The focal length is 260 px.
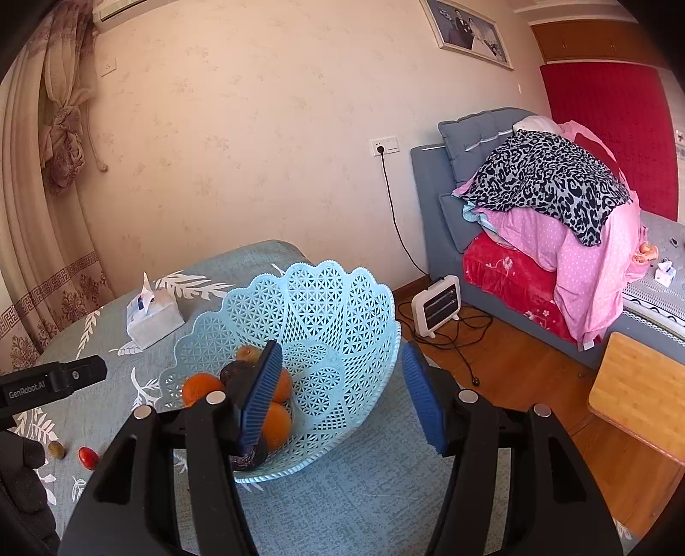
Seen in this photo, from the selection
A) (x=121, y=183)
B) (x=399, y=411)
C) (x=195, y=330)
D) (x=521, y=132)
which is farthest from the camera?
(x=521, y=132)

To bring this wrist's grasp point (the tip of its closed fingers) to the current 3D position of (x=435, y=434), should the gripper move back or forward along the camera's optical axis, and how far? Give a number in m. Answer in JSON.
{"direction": "back", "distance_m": 0.061}

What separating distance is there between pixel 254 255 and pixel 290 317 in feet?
0.950

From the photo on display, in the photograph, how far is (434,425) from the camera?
2.76 inches

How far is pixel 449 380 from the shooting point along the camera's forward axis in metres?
0.084

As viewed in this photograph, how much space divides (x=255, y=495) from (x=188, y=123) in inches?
49.73

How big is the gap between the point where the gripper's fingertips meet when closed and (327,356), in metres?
0.107

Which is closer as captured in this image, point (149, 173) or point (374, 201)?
point (149, 173)

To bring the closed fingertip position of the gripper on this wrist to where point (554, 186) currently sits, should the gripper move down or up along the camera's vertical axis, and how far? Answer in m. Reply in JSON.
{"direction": "up", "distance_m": 0.404}

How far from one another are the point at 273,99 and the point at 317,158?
1.207 ft

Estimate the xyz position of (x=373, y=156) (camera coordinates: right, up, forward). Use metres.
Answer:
(0.177, 0.650, 1.262)

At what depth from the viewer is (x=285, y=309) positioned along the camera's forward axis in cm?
27.6

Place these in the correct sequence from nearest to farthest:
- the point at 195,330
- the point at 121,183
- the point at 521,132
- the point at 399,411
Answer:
the point at 399,411, the point at 195,330, the point at 121,183, the point at 521,132

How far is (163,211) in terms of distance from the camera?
94.1 cm

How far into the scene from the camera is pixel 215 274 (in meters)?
0.490

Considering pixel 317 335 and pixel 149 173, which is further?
pixel 149 173

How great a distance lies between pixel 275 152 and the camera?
1.071 meters

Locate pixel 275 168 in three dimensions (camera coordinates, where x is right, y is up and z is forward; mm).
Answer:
(-286, 510, 1096)

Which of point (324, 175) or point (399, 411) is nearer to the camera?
point (399, 411)

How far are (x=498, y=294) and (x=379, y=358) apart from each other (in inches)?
47.11

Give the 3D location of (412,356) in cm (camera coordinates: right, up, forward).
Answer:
(3.0, -3.2, 10.4)

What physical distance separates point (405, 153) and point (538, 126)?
105.5cm

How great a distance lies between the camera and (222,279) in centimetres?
47.0

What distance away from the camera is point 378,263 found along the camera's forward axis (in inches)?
57.95

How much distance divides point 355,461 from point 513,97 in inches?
109.67

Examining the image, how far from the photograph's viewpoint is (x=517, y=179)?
984 mm

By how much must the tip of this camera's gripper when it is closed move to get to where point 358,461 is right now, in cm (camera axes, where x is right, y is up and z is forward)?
(1.2, -8.0, 1.2)
